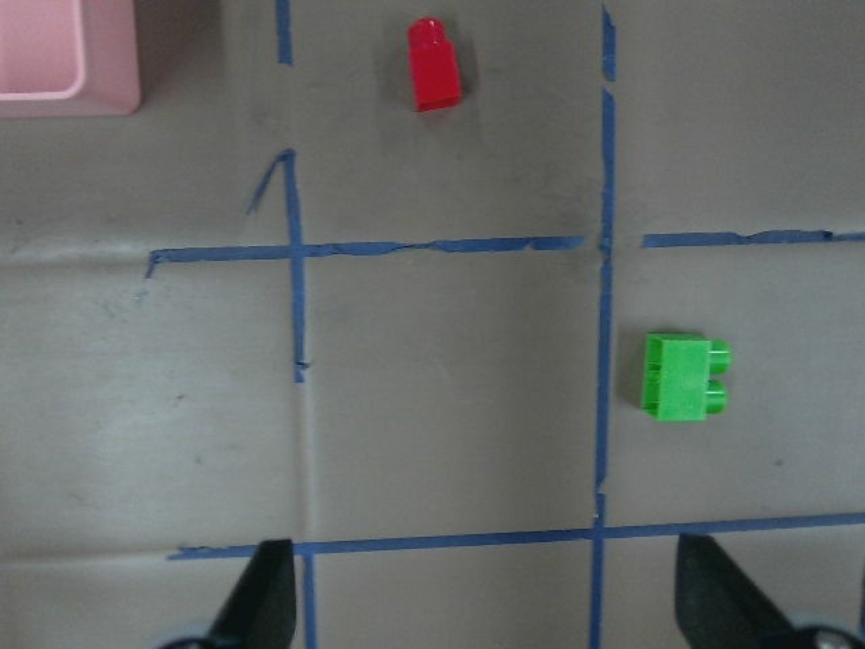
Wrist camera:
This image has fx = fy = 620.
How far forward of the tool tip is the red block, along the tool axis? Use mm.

I'd say 293 mm.

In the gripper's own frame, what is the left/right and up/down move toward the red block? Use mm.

Jog 12 mm to the left and 196 mm up.

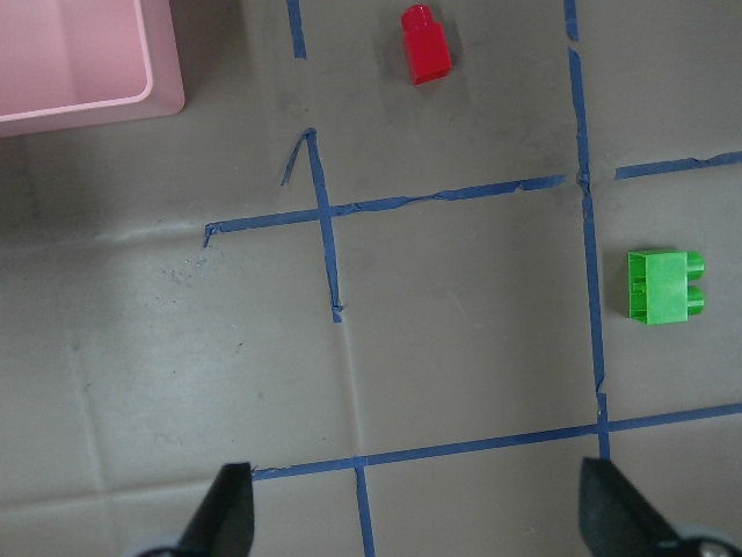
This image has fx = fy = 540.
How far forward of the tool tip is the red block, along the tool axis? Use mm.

I'd say 302 mm.

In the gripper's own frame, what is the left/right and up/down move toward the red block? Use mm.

Jog 30 mm to the right and 222 mm up.

